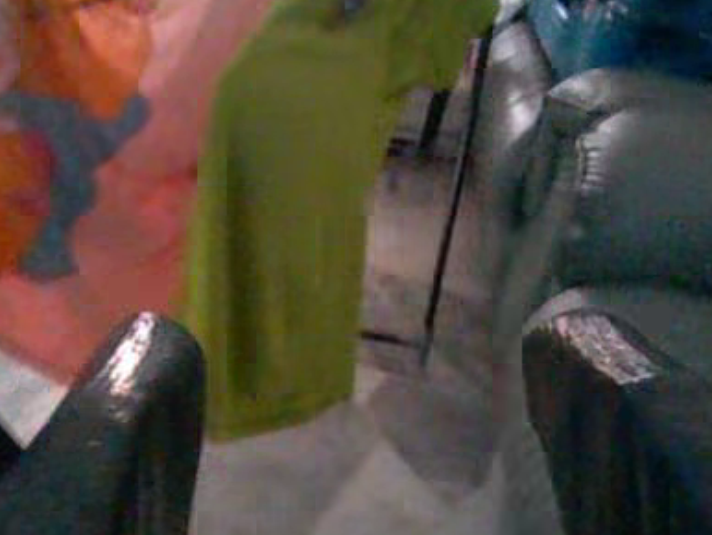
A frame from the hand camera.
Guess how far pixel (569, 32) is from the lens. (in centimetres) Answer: 119.7 centimeters
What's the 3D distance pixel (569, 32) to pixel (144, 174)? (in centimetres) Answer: 74.4 centimeters
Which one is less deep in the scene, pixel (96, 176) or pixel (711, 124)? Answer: pixel (96, 176)
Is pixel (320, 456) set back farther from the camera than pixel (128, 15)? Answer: yes
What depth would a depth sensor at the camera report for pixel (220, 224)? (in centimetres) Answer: 67.4 centimeters
